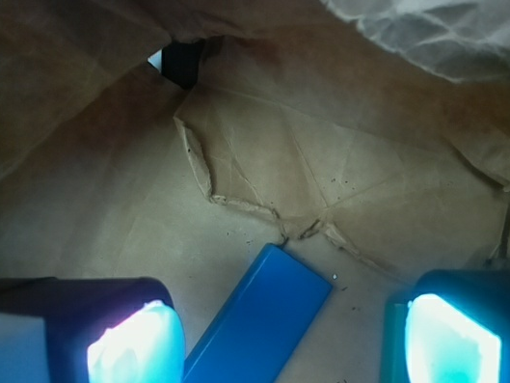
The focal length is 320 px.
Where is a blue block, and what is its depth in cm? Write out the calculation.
Location: (236, 361)
Opposite edges: (217, 314), (286, 361)
Size in the image = √((286 - 217)² + (361 - 314)²) = 83 px
Actual size ≈ 2.9 cm
Depth = focal length × actual size / size in the image = 320 × 2.9 / 83 = 11.2 cm
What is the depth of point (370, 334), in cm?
12.7
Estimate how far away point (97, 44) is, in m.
0.075
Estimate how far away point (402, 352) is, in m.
0.113
